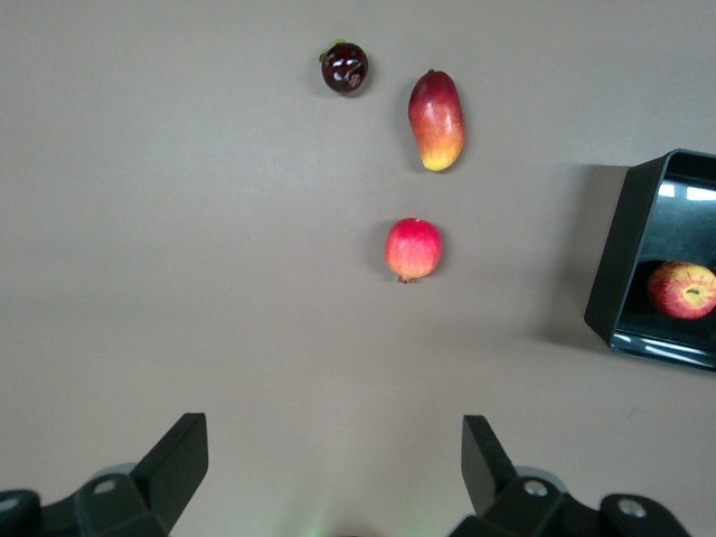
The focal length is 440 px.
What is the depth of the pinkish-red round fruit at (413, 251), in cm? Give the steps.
True span ≈ 7.8 cm
Endpoints: (413, 218), (413, 279)
Span in the image = 279 − 218 = 61 px
Depth = focal length × true span ÷ span in the image = 440 × 7.8 ÷ 61 = 56.3 cm
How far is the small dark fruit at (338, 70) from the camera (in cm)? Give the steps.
True span ≈ 6.0 cm
Endpoints: (326, 83), (360, 49)
Span in the image = √((360 − 326)² + (83 − 49)²) = 48 px
Depth = focal length × true span ÷ span in the image = 440 × 6.0 ÷ 48 = 55.0 cm
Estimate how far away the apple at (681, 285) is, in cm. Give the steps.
True span ≈ 7.1 cm
Endpoints: (681, 261), (681, 318)
Span in the image = 318 − 261 = 57 px
Depth = focal length × true span ÷ span in the image = 440 × 7.1 ÷ 57 = 54.8 cm
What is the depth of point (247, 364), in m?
0.676
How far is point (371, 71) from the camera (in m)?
0.588
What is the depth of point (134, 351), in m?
0.692
